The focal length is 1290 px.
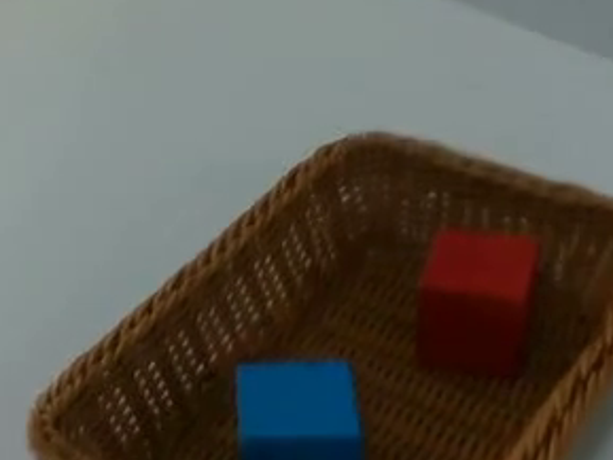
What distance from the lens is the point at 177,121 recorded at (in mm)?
847

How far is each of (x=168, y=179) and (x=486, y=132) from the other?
0.667ft

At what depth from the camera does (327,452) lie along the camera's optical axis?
526 millimetres

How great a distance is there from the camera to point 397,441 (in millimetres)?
595

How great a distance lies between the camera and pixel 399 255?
2.318 ft

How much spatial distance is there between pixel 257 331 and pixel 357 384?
0.188 ft

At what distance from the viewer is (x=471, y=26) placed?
94.8 cm

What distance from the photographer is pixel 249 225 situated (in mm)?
643

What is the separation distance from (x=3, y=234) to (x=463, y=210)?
0.265 m

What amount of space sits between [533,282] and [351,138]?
0.458ft

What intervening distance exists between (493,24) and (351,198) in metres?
0.303

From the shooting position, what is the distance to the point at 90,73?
903 millimetres

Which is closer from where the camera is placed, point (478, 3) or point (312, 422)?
point (312, 422)

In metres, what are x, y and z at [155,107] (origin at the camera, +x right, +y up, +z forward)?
(-0.101, 0.083, 0.863)

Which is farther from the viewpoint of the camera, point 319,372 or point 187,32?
point 187,32

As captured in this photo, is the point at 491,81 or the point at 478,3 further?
the point at 478,3

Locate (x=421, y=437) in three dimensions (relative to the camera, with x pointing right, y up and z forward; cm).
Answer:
(5.2, -9.5, 59.7)

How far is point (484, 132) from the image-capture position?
0.830m

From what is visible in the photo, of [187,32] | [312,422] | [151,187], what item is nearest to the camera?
[312,422]

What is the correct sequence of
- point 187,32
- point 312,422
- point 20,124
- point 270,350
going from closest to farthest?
1. point 312,422
2. point 270,350
3. point 20,124
4. point 187,32

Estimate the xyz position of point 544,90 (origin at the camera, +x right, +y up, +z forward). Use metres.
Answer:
(0.155, 0.092, 0.871)

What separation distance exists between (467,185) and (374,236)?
6.0 centimetres

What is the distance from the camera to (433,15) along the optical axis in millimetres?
962
